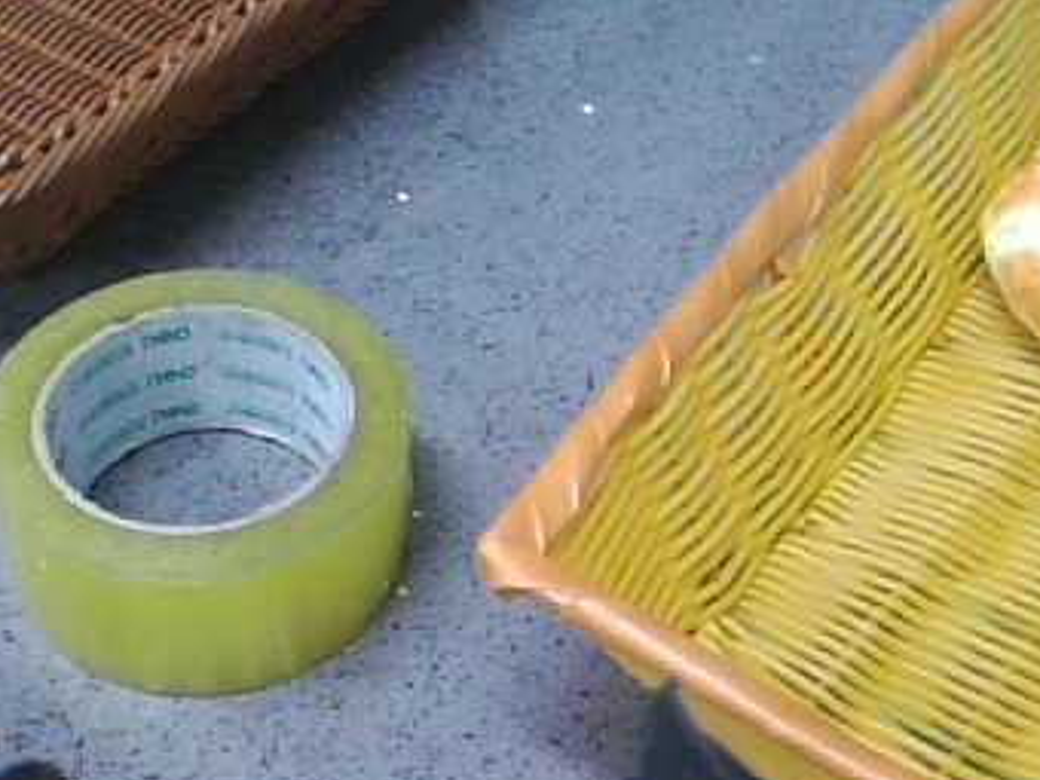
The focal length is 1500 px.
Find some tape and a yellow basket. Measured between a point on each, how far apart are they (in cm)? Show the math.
Tape: at (227, 604), depth ~ 35.4 cm
Yellow basket: at (955, 576), depth ~ 38.7 cm
Difference across the image ~ 18.4 cm
Depth difference = 38.7 - 35.4 = 3.3 cm
Straight-line distance = sqrt(difference across the image**2 + depth difference**2) = sqrt(18.4**2 + 3.3**2) = 18.7 cm
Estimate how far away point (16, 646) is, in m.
0.393
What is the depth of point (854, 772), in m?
0.278
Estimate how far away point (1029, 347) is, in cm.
44.6
